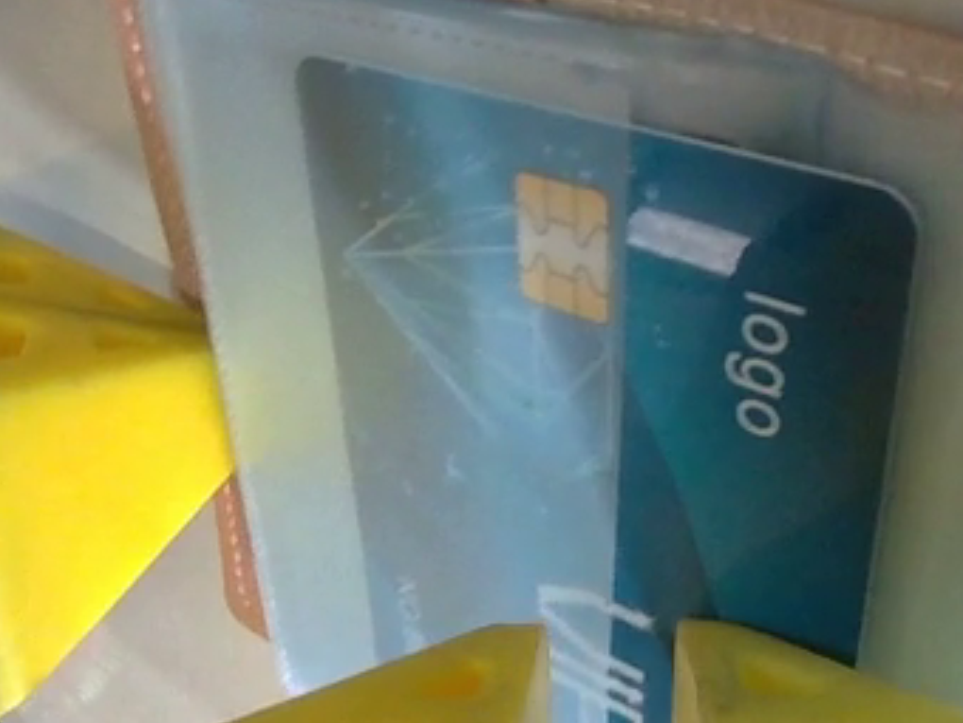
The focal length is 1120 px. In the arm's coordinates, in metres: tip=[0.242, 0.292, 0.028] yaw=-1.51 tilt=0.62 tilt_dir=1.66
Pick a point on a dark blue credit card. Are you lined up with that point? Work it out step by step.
Dark blue credit card: at (788, 452)
Where the gripper would land if it went straight down: (643, 647)
Gap right in the image ~ 0.011 m
Gap up in the image ~ 0.024 m
Image right, in the arm's axes = (cos(yaw), sin(yaw)) = (cos(-1.51), sin(-1.51)) = (0.061, -0.998)
Image up, in the arm's axes = (-sin(yaw), cos(yaw)) = (0.998, 0.061)
Move = gap right * image right + gap up * image up = 0.011 * (0.061, -0.998) + 0.024 * (0.998, 0.061) = (0.025, -0.010) m
Goal = tip + move = (0.242, 0.292) + (0.025, -0.010) = (0.267, 0.282) m
Length of the move = sqrt(0.025**2 + (-0.010)**2) = 0.027 m
Lined up (within 0.02 m)? 0.027 >= 0.02, so no
